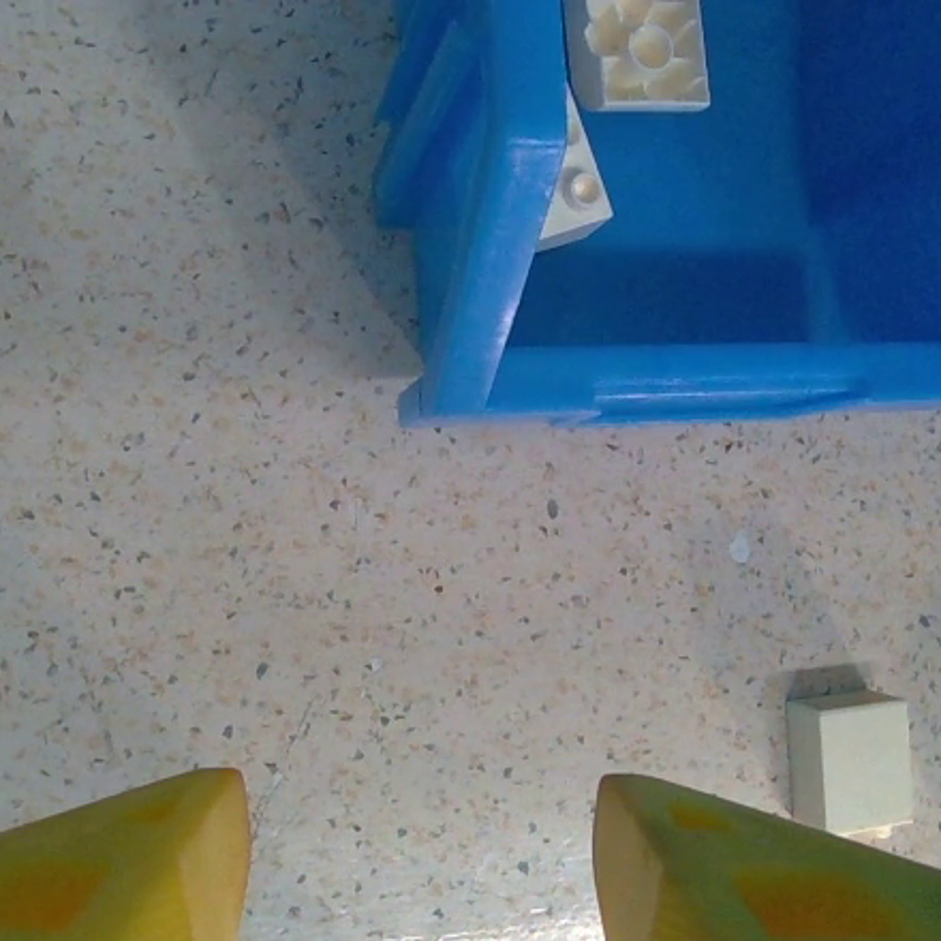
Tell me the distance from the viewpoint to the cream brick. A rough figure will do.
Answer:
249 millimeters.
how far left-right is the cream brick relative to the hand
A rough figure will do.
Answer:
Right: 130 millimeters.
